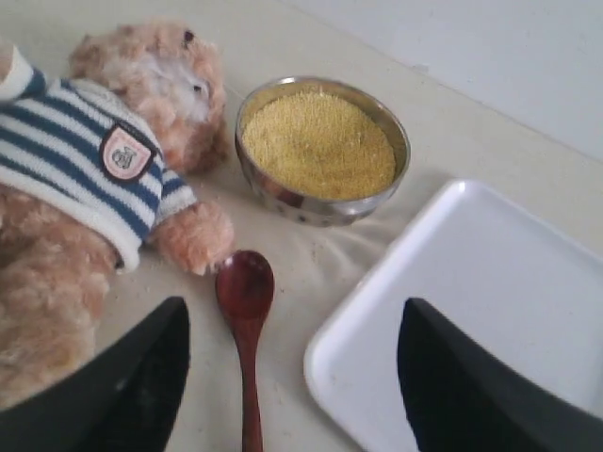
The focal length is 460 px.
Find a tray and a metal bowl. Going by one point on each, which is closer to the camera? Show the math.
Tray: at (513, 282), depth ≈ 38.4 cm
Metal bowl: at (300, 207), depth ≈ 32.9 cm
Compare the depths: 32.9 < 38.4
Answer: metal bowl
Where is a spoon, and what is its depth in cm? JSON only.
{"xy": [246, 278], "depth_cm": 32.8}
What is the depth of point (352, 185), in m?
0.373
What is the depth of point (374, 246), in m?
0.385
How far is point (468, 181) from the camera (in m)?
0.443
